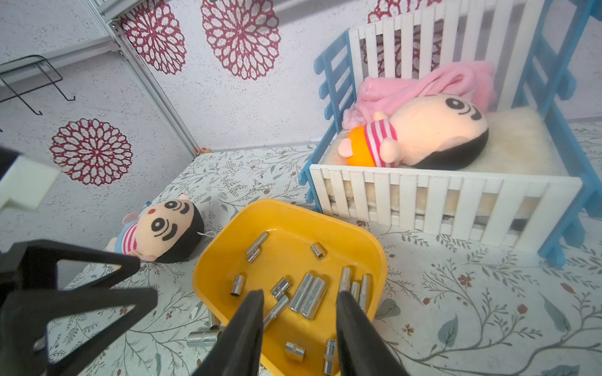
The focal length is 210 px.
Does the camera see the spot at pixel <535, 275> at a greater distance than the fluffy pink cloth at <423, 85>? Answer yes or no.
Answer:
No.
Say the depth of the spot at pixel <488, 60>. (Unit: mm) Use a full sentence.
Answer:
Measured from the camera, the spot at pixel <488, 60> is 347 mm away.
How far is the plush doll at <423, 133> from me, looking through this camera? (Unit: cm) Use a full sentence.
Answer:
From the viewpoint of this photo, the plush doll at <423, 133> is 26.1 cm away.
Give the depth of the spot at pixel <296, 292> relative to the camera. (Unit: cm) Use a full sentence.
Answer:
In camera coordinates, the spot at pixel <296, 292> has a depth of 28.8 cm.
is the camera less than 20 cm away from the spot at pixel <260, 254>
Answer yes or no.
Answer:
No.
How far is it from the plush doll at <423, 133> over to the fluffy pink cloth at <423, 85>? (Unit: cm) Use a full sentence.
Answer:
In the real scene, the plush doll at <423, 133> and the fluffy pink cloth at <423, 85> are separated by 13.1 cm, point to point.
